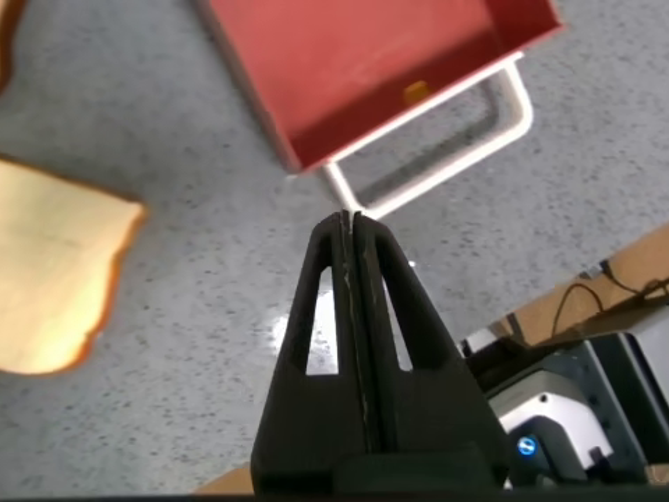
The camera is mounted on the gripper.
- closer to camera (pixel (127, 353) vs pixel (572, 236)): Pixel (127, 353)
- closer to camera (pixel (586, 49) vs pixel (174, 251)): Pixel (174, 251)
- closer to camera (the handle seen at (446, 133) vs pixel (34, 119)): Pixel (34, 119)
- depth reading for pixel (549, 286): 38 centimeters
